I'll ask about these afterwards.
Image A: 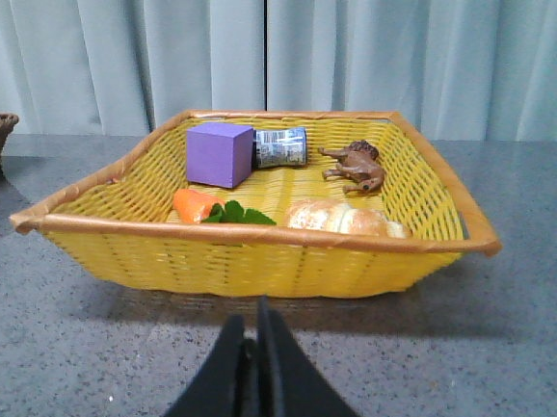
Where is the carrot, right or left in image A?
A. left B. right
A

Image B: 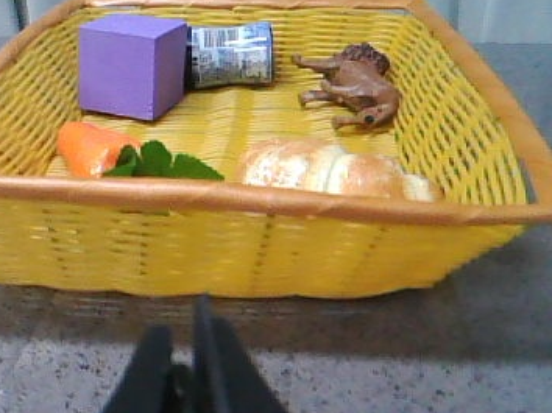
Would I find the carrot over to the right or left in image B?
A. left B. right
A

